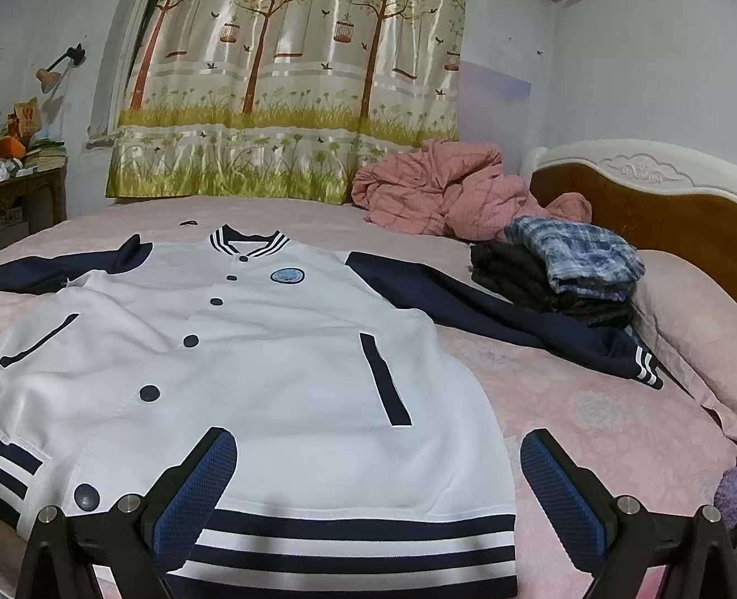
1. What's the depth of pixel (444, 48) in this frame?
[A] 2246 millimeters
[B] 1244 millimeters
[B] 1244 millimeters
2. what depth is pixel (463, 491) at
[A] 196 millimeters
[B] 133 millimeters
[A] 196 millimeters
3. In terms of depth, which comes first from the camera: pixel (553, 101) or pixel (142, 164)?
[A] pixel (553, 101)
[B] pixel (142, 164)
[B] pixel (142, 164)
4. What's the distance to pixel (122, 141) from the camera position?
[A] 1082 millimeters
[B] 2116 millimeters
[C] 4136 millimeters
[A] 1082 millimeters
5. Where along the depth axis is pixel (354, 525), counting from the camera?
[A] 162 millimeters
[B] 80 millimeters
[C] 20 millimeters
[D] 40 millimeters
[A] 162 millimeters
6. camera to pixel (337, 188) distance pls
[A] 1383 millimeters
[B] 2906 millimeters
[A] 1383 millimeters
